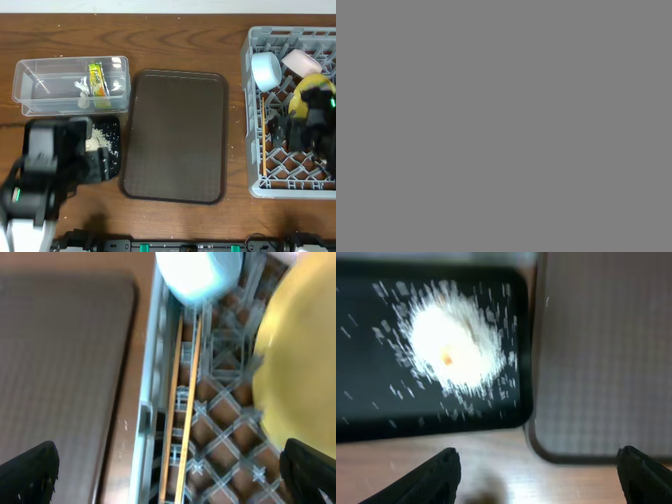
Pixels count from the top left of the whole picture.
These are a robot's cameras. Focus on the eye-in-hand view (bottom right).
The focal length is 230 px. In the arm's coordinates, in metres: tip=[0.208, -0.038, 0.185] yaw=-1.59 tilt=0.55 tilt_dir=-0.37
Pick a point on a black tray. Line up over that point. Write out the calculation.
Black tray: pixel (353, 399)
Where the gripper would land: (504, 413)
Error right in the image ≈ -0.168 m
Error up in the image ≈ 0.016 m
Image right, in the arm's axes = (cos(yaw), sin(yaw)) = (cos(-1.59), sin(-1.59)) = (-0.019, -1.000)
Image up, in the arm's axes = (-sin(yaw), cos(yaw)) = (1.000, -0.019)
Move = error right × image right + error up × image up = -0.168 × (-0.019, -1.000) + 0.016 × (1.000, -0.019) = (0.019, 0.168) m
Goal = tip + move = (0.208, -0.038) + (0.019, 0.168) = (0.227, 0.130) m
Distance to move = √(0.019² + 0.168²) = 0.169 m
Already lined up (within 0.02 m)? 0.169 ≥ 0.02, so no
